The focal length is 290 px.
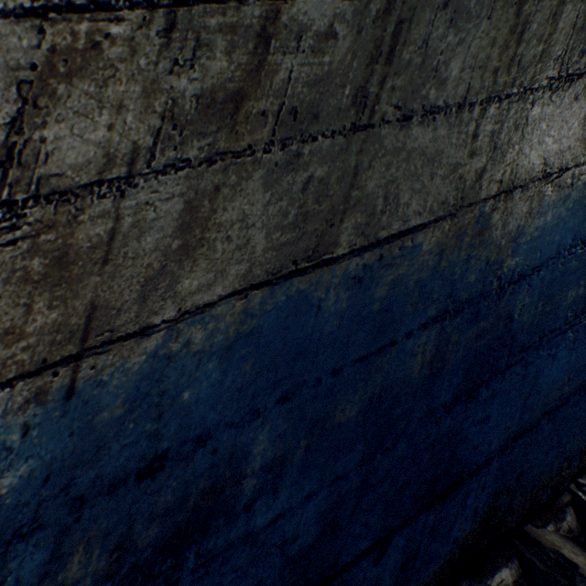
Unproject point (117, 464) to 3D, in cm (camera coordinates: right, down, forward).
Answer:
(-35, 34, 58)

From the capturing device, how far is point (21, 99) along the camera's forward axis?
1.58ft

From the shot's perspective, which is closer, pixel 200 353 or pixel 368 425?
pixel 200 353

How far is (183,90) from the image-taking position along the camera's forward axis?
0.56m

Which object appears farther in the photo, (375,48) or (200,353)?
(375,48)

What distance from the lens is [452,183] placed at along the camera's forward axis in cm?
82

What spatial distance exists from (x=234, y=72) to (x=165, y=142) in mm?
203

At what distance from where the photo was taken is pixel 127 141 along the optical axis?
544 millimetres

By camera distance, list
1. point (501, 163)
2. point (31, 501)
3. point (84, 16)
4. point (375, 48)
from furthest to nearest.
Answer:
point (501, 163) → point (375, 48) → point (31, 501) → point (84, 16)

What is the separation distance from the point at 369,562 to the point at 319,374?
1.92 feet

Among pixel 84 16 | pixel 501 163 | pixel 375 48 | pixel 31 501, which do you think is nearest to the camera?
pixel 84 16

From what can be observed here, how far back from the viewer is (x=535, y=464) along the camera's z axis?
1.05 m

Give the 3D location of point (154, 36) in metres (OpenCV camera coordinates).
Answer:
(-0.25, -0.47, 0.54)

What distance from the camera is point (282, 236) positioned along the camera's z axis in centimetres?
66

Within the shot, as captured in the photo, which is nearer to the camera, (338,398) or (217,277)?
(217,277)

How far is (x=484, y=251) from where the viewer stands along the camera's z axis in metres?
0.88

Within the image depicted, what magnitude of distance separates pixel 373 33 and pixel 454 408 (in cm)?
103

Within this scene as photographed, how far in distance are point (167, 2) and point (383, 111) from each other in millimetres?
497

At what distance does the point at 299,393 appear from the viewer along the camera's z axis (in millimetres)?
706

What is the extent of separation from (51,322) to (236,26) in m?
0.67

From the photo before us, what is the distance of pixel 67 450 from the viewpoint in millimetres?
550

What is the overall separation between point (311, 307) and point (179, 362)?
315 millimetres

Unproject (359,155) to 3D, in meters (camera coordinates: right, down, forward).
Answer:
(0.16, -0.33, 0.71)
